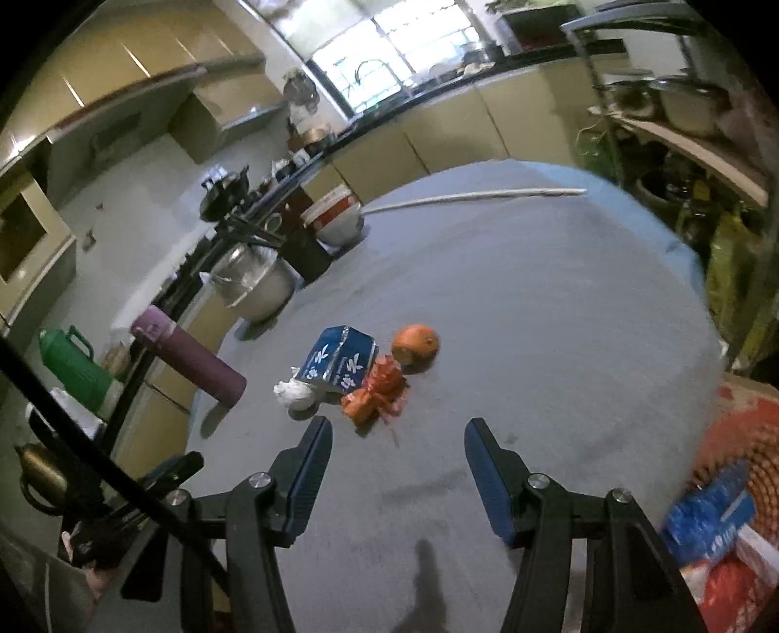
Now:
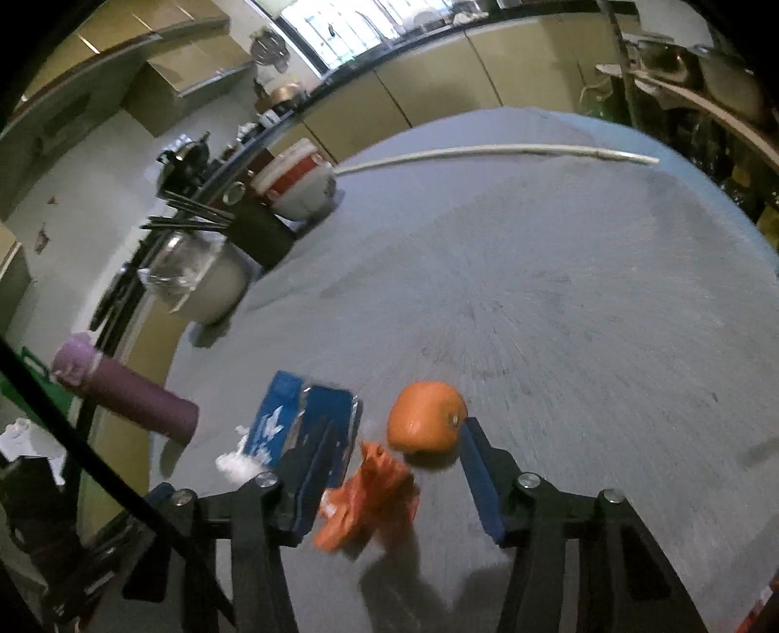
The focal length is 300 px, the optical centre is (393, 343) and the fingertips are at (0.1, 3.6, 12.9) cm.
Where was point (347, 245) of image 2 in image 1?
[371, 263]
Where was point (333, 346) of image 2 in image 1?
[358, 322]
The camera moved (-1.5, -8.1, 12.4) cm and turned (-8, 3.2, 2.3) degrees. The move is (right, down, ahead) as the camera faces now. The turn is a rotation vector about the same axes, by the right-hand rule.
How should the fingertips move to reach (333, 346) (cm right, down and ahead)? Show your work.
Same point in image 1: (358, 322)
Lens distortion: small
With the camera's turn undone = (358, 322) rotated by (8, -3.2, -2.3) degrees = (338, 281)
Parallax in y = 281 - 346 = -65 px
Pixels from centre = 281 - 343 = -62 px
Depth = (focal length * move down - pixels from centre * move ahead) / parallax = (300 * (-8.1) - (-62) * 12.4) / (-65) = (-2430 - (-768.8)) / (-65) = -1661.2 / (-65) = 25.6 cm
Right of the camera = (x - centre x) * depth / focal length = (333 - 393) * 25.6 / 300 = -5.1 cm
Down from the camera = (y - centre y) * depth / focal length = (346 - 343) * 25.6 / 300 = 0.3 cm
From the fingertips = (right, down, depth) - fingertips = (-5.1, 0.3, 25.6) - (0.1, 3.6, 12.9) = (-5.2, -3.3, 12.7) cm
Would the fingertips close on that exact spot? no
